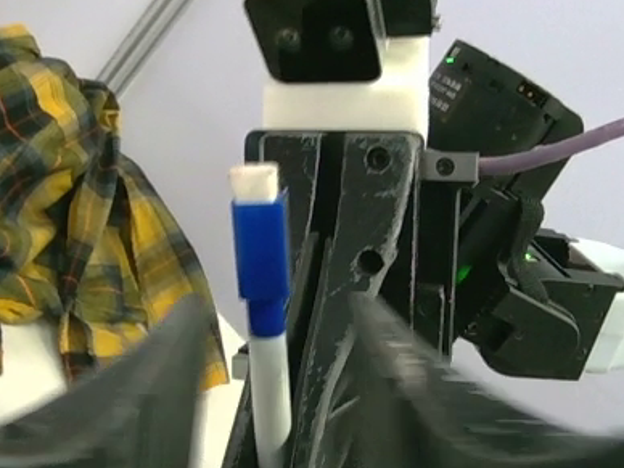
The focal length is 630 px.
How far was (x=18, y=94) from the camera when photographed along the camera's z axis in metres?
0.486

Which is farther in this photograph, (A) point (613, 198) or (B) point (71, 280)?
(A) point (613, 198)

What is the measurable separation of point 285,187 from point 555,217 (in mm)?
617

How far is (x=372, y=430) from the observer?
0.104 meters

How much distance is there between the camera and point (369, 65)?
0.207m

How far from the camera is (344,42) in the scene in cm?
20.1

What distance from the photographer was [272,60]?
21.3 centimetres

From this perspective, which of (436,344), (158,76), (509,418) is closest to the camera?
(509,418)

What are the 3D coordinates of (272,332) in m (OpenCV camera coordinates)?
(-0.009, 0.022, 0.143)

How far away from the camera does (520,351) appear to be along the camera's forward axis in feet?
0.960

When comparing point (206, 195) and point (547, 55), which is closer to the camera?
point (547, 55)

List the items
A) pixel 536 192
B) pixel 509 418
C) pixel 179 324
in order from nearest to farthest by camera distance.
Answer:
pixel 509 418, pixel 179 324, pixel 536 192

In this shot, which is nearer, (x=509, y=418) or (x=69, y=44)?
(x=509, y=418)

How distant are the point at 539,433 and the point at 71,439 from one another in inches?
2.05

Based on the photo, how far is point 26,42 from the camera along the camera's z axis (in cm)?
57.1

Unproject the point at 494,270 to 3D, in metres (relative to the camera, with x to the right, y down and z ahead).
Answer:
(0.082, 0.016, 0.285)

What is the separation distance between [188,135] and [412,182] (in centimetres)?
73.9

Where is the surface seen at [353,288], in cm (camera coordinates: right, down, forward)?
(1.2, 1.6, 18.1)

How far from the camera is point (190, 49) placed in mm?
890

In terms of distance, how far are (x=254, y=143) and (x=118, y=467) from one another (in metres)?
0.158

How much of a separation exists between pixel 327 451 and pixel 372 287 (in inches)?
1.82

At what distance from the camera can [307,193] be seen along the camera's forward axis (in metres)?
0.196

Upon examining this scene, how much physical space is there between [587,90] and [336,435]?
67.4 centimetres
